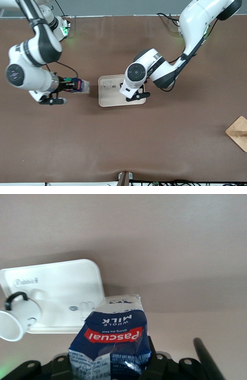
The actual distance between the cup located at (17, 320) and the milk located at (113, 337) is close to 351mm.
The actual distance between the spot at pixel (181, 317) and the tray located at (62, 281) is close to 333mm.
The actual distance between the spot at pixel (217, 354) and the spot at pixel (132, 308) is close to 362mm.
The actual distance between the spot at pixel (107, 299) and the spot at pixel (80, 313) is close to 193mm.
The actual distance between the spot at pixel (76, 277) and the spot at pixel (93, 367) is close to 312mm.
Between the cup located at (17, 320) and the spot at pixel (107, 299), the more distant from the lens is the cup located at (17, 320).
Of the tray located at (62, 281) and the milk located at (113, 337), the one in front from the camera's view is the milk.
